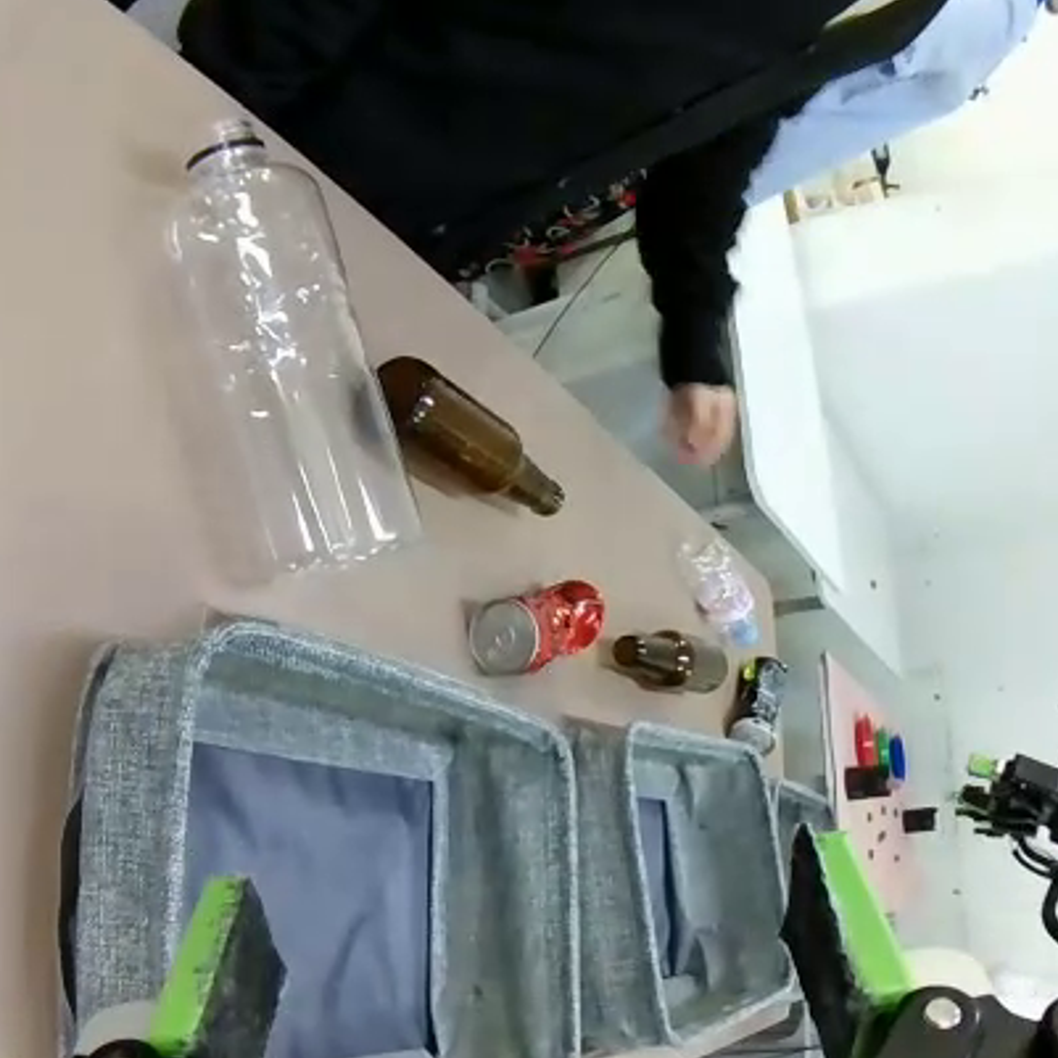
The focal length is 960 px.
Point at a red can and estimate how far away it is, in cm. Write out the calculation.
Position in the image: (521, 631)
Edge pixels: (528, 594), (547, 662)
Size in the image = √((547 - 528)² + (662 - 594)²) = 71 px
Actual size ≈ 4.6 cm
Depth = focal length · actual size / size in the image = 960 · 4.6 / 71 = 62.2 cm
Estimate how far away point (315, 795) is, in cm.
48.0
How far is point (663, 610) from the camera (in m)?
0.938
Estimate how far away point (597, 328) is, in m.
2.470
